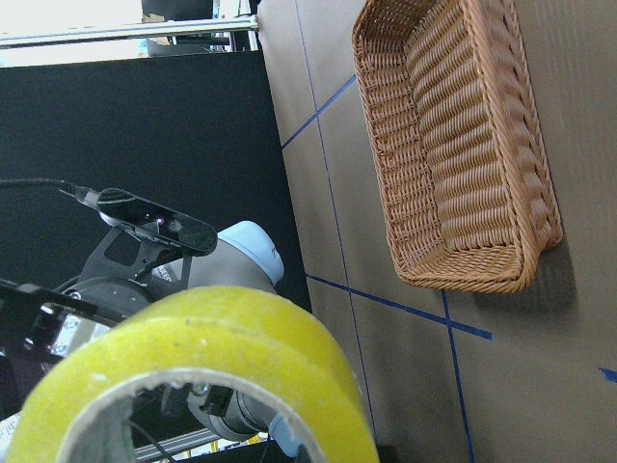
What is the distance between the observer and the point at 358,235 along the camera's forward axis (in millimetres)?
891

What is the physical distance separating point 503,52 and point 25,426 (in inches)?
16.52

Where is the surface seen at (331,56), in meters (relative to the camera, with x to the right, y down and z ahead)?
(0.041, -0.330, 0.848)

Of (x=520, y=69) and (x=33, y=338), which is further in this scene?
(x=520, y=69)

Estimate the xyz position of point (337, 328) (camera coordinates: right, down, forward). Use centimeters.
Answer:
(7.3, 25.5, 115.7)

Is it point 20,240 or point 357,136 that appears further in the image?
point 20,240

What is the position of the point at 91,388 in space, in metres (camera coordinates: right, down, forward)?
(-0.050, 0.036, 0.102)

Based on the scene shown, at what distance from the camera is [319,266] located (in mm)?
1219

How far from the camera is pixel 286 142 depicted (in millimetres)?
1298

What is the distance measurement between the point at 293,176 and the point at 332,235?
31.8 centimetres

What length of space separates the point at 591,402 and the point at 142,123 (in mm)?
1217

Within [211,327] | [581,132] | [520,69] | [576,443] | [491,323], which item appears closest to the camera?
[211,327]

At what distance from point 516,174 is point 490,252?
13.3cm

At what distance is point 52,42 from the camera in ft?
4.023

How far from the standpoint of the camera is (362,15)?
0.543 metres

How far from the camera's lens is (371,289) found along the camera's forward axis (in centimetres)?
87.6

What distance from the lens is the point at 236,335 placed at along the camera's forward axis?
4.24 inches

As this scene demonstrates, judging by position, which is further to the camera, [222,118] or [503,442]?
[222,118]

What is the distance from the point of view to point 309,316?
140mm

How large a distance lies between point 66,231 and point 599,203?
1.231 m

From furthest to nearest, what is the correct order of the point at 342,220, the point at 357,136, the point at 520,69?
the point at 342,220, the point at 357,136, the point at 520,69

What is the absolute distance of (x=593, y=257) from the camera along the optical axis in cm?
37.1

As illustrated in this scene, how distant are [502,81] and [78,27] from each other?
1.264 meters
